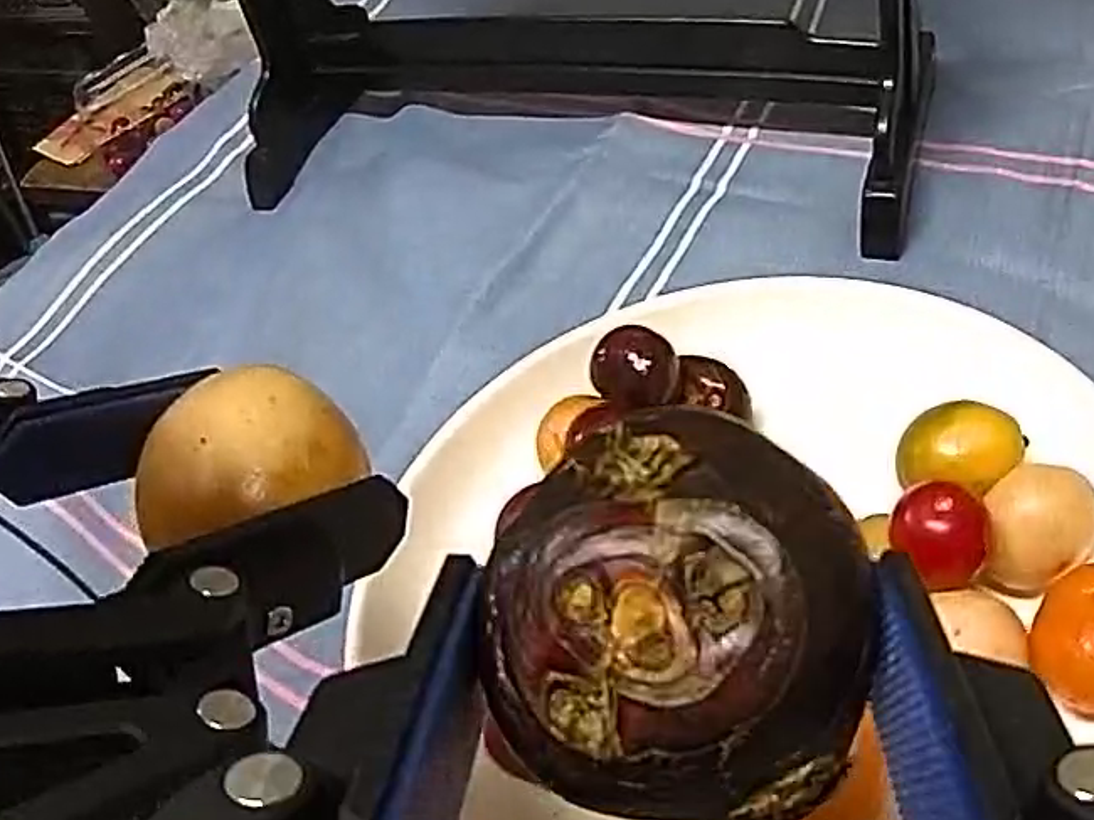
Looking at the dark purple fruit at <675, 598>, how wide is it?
About 0.041 metres.

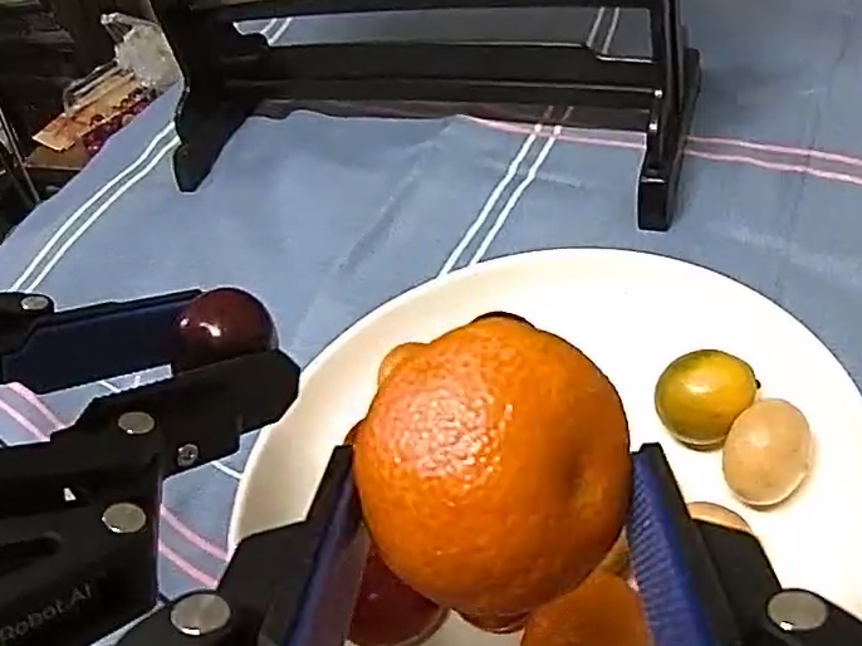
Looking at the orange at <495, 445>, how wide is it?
About 0.040 metres.

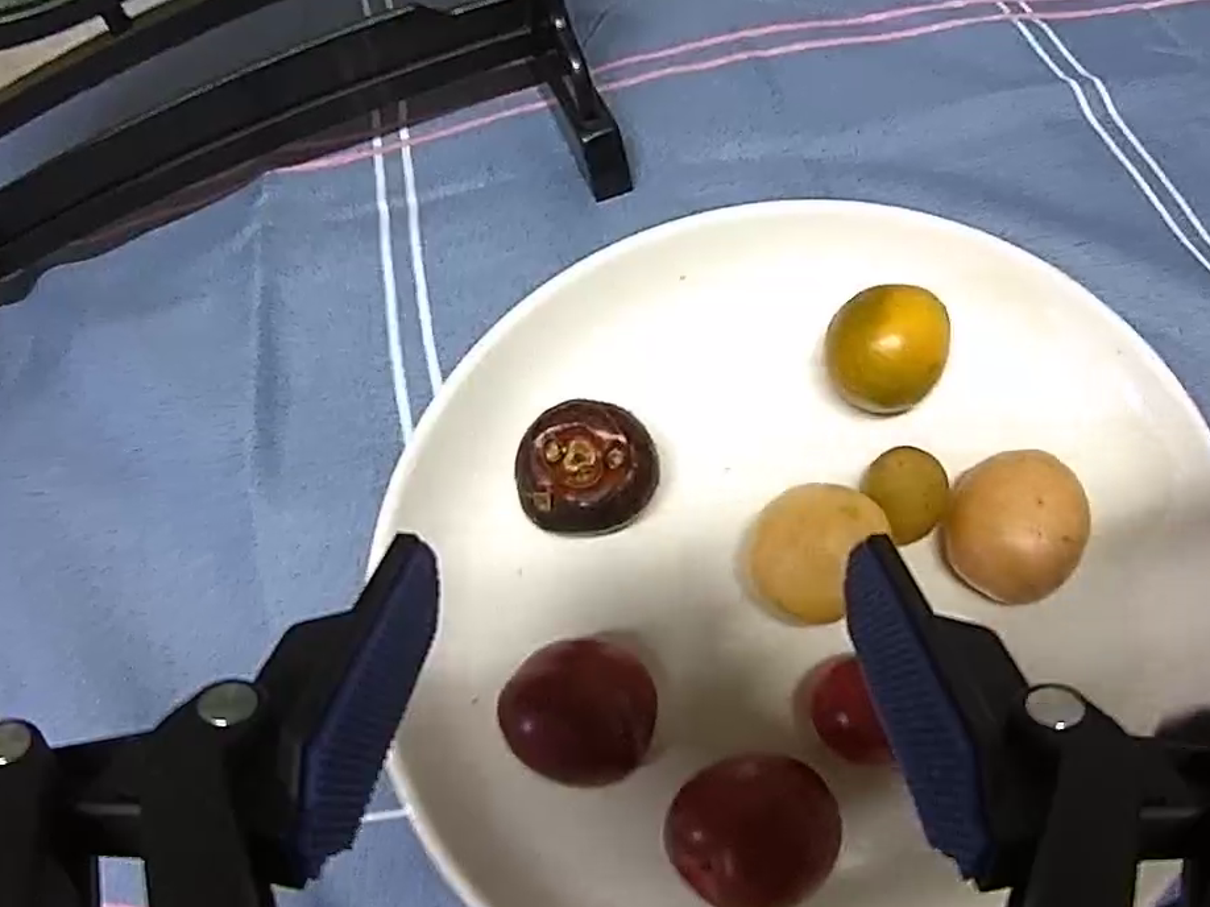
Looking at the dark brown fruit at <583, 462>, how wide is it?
About 0.041 metres.

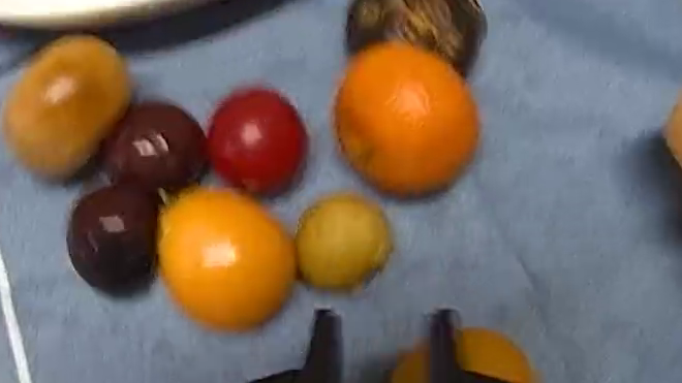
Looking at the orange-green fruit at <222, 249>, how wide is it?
About 0.036 metres.

